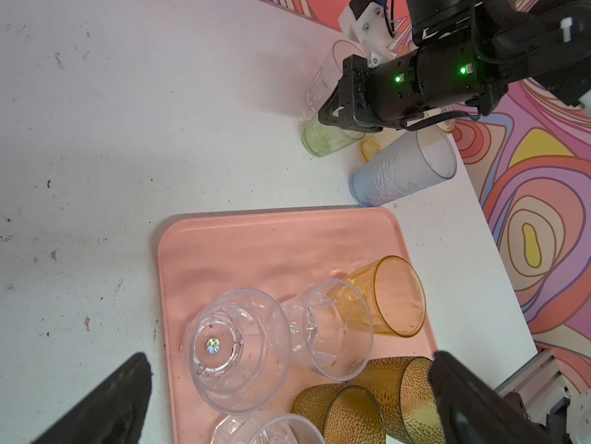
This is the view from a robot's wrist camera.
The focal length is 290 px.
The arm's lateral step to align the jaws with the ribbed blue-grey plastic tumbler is 164 mm right.
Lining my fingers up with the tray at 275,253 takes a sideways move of 18 mm left.
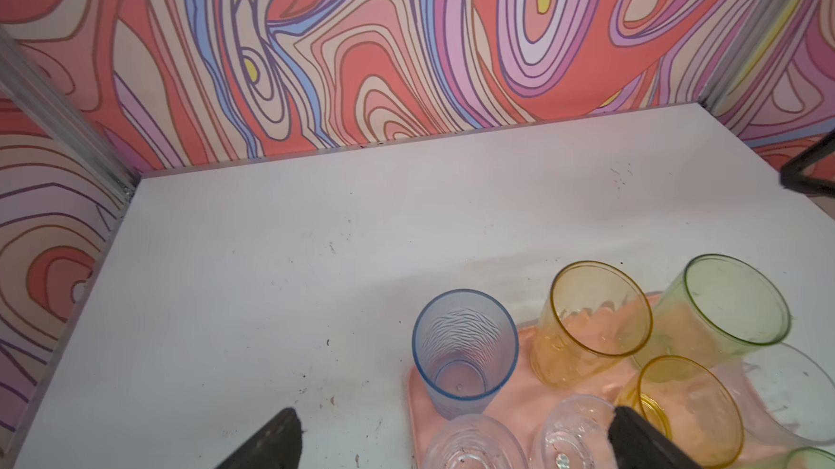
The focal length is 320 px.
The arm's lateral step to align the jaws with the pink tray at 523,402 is 76 mm right.
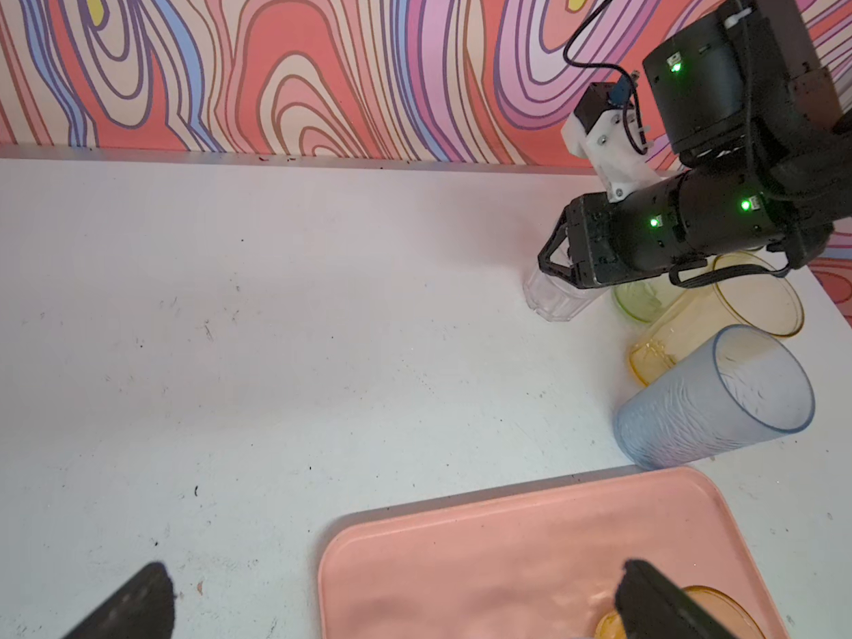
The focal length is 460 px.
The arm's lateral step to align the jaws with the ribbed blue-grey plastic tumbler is 242 mm right.
